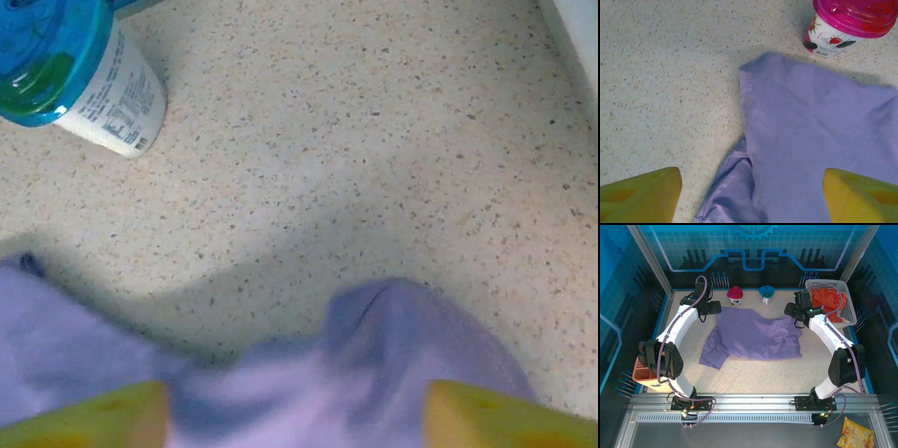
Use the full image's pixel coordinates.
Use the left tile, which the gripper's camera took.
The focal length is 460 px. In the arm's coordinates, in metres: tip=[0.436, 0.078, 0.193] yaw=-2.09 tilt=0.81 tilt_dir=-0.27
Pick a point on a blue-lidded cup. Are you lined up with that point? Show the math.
Blue-lidded cup: at (57, 58)
Spot straight below the gripper: (373, 390)
Offset right in the image ≈ -0.146 m
Offset up in the image ≈ 0.168 m
Image right, in the arm's axes = (cos(yaw), sin(yaw)) = (cos(-2.09), sin(-2.09)) = (-0.496, -0.868)
Image up, in the arm's axes = (-sin(yaw), cos(yaw)) = (0.868, -0.496)
Move = offset right * image right + offset up * image up = -0.146 * (-0.496, -0.868) + 0.168 * (0.868, -0.496) = (0.218, 0.043) m
Goal = tip + move = (0.436, 0.078) + (0.218, 0.043) = (0.654, 0.121) m
Length of the move = sqrt(0.218^2 + 0.043^2) = 0.222 m
Lined up (within 0.02 m)? 0.222 >= 0.02, so no
